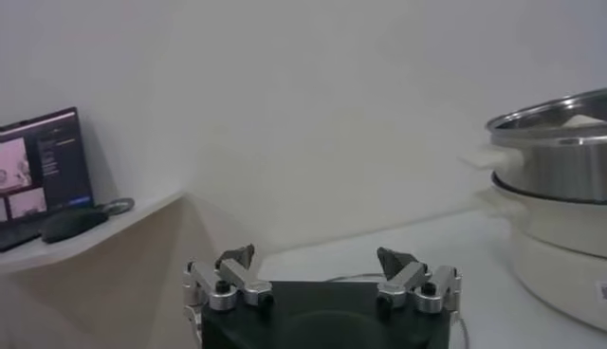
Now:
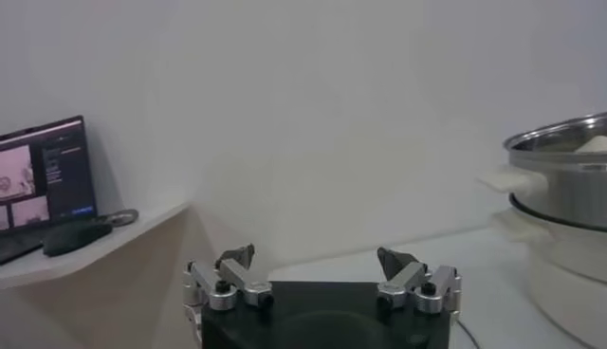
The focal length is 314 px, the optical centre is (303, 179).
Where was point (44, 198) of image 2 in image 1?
[40, 190]
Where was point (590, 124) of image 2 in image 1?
[569, 105]
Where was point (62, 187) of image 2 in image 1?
[58, 178]
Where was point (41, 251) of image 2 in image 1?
[39, 239]
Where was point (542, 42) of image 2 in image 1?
[528, 26]
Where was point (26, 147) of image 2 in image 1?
[21, 139]
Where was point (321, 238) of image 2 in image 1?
[315, 223]
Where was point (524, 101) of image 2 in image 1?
[511, 85]
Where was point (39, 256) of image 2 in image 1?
[38, 243]
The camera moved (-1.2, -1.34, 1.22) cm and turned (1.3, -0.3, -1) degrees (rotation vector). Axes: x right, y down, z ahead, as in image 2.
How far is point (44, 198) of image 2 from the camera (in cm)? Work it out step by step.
In image 1: (40, 190)
Lens distortion: small
With the camera's turn undone = (40, 190) rotated by (-1.3, 0.3, 1) degrees = (42, 193)
Shift in y = 193 - 198 = -5 px, too small to triangulate
Estimated depth ~ 74.1 cm
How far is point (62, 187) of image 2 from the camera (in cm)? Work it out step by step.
In image 1: (58, 178)
Lens distortion: small
With the camera's turn undone = (58, 178) rotated by (-1.3, 0.3, 1) degrees = (61, 181)
Shift in y = 181 - 187 = -6 px, too small to triangulate
Estimated depth ~ 73.5 cm
